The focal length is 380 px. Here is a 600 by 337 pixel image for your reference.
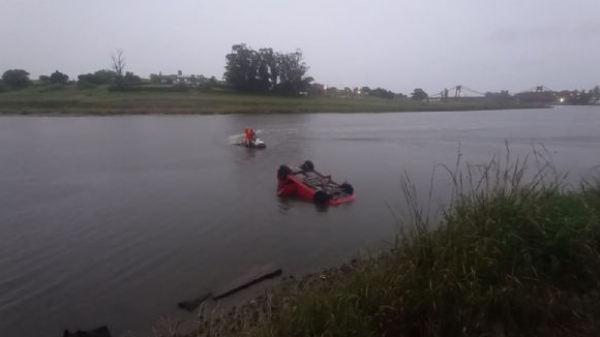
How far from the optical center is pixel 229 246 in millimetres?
9865

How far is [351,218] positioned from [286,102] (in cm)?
6172

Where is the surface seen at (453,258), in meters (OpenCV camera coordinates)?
(1.56, 0.92, 3.89)

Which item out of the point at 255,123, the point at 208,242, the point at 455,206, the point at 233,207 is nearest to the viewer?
the point at 455,206

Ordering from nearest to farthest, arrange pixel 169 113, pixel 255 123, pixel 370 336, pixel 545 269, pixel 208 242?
pixel 370 336 → pixel 545 269 → pixel 208 242 → pixel 255 123 → pixel 169 113

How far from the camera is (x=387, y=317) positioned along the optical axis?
3.62m

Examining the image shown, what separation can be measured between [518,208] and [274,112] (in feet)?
197

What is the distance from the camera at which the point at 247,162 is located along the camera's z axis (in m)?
21.9

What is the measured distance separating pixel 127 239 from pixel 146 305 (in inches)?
145

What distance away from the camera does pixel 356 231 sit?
11032mm

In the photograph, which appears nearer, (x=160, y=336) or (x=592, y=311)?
(x=592, y=311)

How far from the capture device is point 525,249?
4.24 meters

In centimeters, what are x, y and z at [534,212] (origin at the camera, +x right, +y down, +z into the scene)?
(290, 54, 476)

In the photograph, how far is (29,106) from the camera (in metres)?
57.1

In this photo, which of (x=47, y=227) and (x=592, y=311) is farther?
(x=47, y=227)

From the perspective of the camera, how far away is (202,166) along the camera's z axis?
68.2ft

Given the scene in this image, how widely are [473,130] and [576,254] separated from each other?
43041 millimetres

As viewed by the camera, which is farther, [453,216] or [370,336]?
[453,216]

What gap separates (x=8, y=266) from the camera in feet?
28.5

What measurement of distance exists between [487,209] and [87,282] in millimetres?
7731

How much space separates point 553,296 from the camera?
3.87 m

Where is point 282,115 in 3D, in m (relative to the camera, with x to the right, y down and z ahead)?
(-2.75, -8.50, 60.48)

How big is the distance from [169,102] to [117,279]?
188ft
